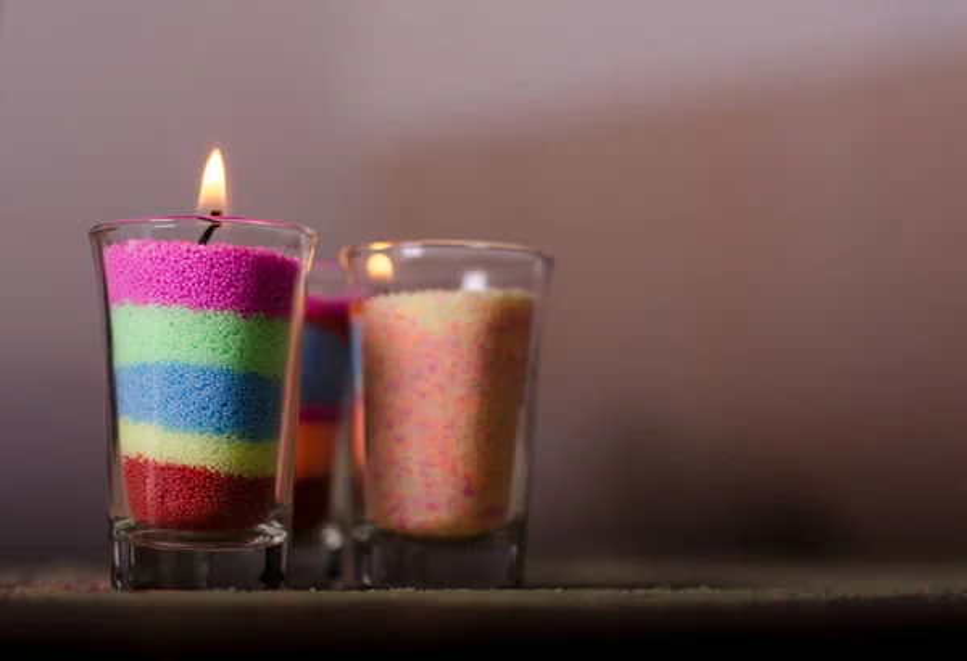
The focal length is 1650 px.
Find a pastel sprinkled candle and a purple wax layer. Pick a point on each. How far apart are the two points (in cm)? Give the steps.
Pastel sprinkled candle: pixel (200, 392), depth: about 34.4 cm
Purple wax layer: pixel (200, 276), depth: about 34.4 cm
Gap in the image plane: about 2.4 cm
Depth gap = 34.4 - 34.4 = 0.0 cm
Straight-line distance = sqrt(gap in the image plane^2 + depth gap^2) = sqrt(2.4^2 + 0.0^2) = 2.4 cm
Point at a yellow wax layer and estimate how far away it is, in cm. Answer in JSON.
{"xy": [199, 450], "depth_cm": 34.5}
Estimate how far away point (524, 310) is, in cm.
39.9
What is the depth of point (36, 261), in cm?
49.5
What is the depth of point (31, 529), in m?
0.494
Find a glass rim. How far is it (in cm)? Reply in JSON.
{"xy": [202, 220], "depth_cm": 34.7}
